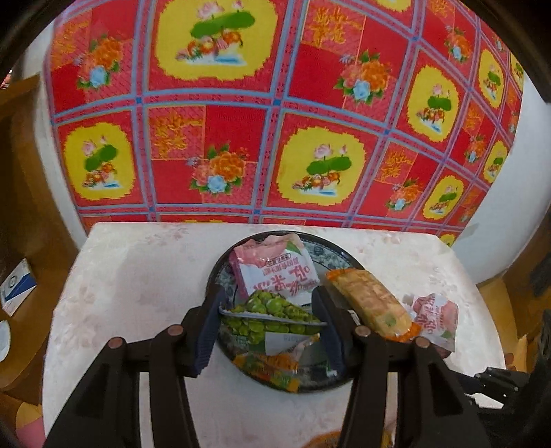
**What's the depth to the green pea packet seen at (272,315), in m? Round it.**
About 0.10 metres from the camera.

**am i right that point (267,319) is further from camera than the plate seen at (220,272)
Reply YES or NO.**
NO

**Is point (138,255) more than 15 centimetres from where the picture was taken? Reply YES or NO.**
YES

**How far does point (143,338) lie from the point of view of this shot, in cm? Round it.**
Close to 14 centimetres.

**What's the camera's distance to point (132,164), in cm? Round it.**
The camera is 21 centimetres from point (132,164).

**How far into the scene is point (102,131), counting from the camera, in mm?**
Looks like 168 millimetres.

